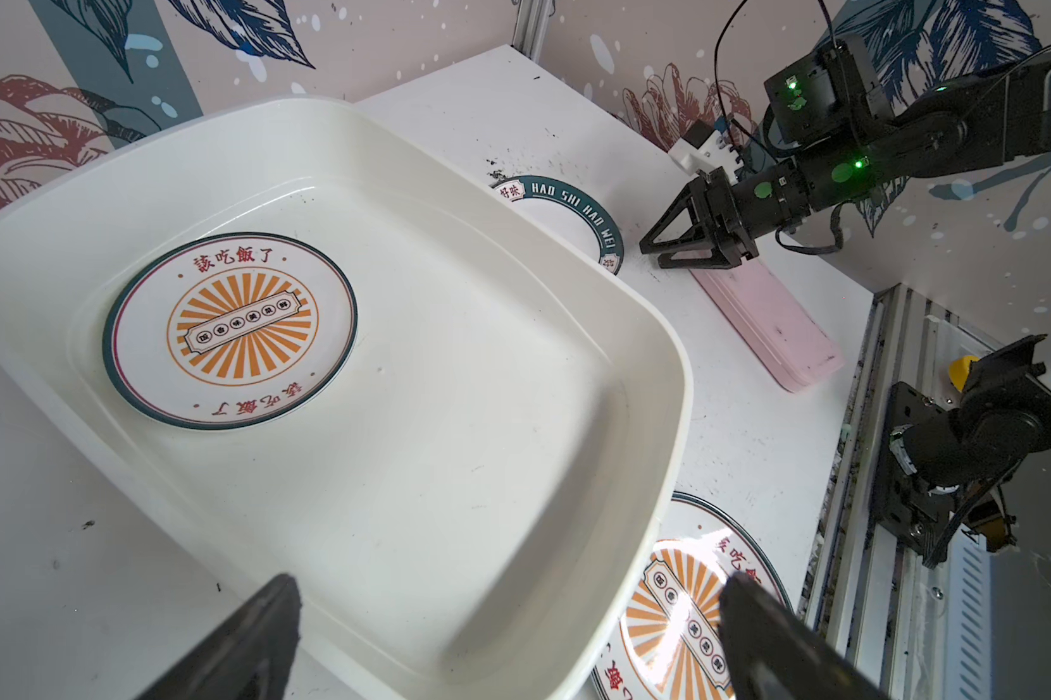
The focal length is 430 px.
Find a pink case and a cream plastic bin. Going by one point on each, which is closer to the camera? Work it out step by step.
Pink case: pixel (791, 345), depth ≈ 48.1 cm
Cream plastic bin: pixel (454, 495), depth ≈ 33.9 cm
Depths: 33.9 < 48.1
Closer to the camera: cream plastic bin
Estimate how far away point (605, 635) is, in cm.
23.5
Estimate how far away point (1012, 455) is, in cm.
37.1
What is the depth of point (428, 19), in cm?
61.5
